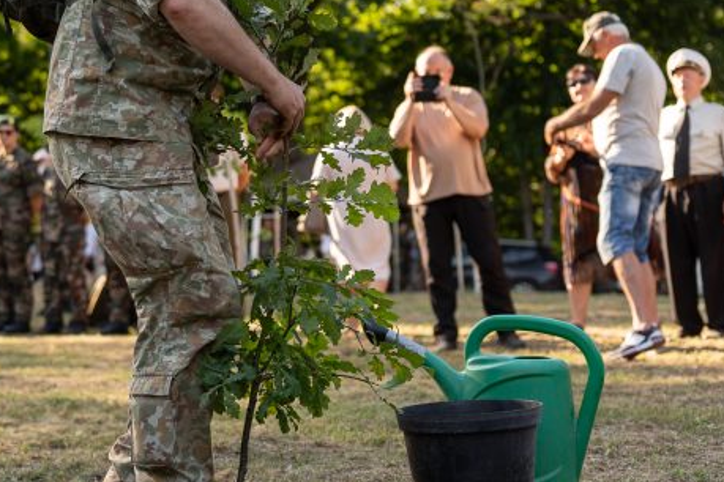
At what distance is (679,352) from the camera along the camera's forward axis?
10.1 meters

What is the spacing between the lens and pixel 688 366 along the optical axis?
9.14m

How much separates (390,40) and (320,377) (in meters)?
26.9

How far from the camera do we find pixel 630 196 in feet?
32.4

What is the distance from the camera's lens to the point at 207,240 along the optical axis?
4.31m

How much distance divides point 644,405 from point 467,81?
23.2 meters

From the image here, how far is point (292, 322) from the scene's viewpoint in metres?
4.48

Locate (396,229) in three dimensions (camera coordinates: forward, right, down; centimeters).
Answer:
(2666, 60, -21)

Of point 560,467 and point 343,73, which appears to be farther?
point 343,73

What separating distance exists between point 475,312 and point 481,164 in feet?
16.2

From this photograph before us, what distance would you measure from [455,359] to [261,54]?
568cm

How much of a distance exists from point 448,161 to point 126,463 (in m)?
5.86

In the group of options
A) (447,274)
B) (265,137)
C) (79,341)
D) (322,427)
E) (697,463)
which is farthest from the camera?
(79,341)

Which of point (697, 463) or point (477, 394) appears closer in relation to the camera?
point (477, 394)

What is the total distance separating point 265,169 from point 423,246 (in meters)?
5.96

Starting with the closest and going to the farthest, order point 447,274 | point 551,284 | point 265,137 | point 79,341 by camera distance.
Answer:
point 265,137, point 447,274, point 79,341, point 551,284

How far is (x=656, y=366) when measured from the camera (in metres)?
9.20

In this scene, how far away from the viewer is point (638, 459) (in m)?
6.15

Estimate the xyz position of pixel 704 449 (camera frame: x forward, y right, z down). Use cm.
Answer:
(633, 139, 85)

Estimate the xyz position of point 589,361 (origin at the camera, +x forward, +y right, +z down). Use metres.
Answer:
(5.15, 0.76, 0.40)

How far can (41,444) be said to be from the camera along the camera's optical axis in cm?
705

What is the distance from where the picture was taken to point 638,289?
9696mm

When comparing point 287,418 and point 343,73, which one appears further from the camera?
point 343,73
